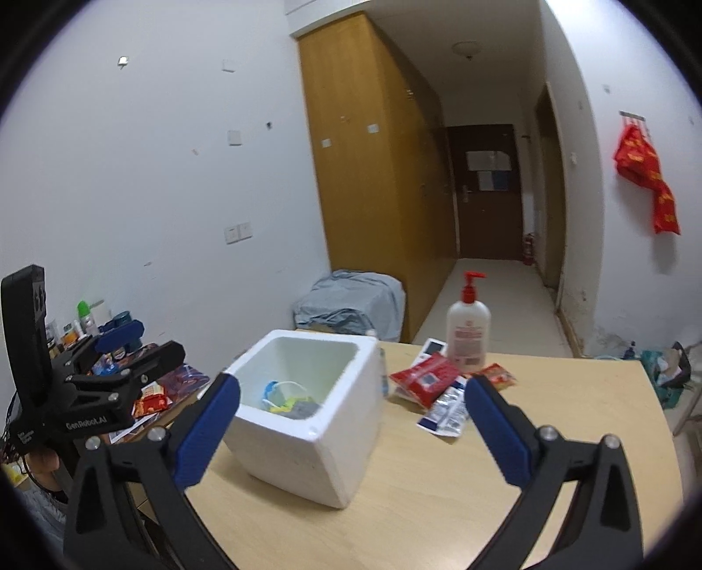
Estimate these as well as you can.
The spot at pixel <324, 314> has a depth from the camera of 154.2 centimeters.
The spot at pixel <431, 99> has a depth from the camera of 259.3 centimeters.
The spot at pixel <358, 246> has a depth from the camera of 186.1 centimeters.
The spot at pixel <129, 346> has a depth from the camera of 74.3 centimeters.
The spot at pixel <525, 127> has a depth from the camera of 251.8 centimeters.
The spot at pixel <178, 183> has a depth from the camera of 94.3 centimeters.
